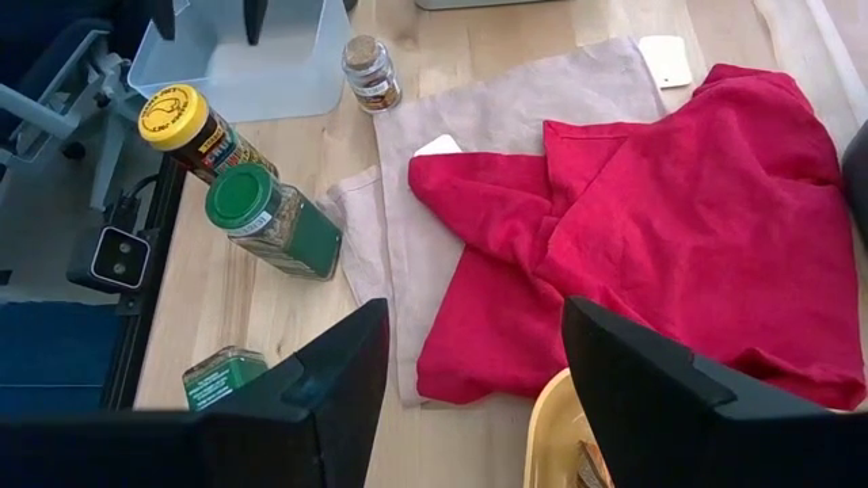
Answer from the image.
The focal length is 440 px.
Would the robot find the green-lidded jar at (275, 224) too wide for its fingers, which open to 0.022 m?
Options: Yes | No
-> Yes
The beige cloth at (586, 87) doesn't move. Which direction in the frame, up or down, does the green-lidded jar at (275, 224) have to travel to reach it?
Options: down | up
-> up
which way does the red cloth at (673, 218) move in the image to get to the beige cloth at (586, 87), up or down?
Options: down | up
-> up
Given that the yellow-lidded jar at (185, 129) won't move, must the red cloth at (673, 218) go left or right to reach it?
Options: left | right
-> left
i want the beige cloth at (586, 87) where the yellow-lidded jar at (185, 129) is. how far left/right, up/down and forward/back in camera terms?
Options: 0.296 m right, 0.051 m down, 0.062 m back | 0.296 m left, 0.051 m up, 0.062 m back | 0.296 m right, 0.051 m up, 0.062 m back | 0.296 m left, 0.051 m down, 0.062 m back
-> 0.296 m left, 0.051 m down, 0.062 m back
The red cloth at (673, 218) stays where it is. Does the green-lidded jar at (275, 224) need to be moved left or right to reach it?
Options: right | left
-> right
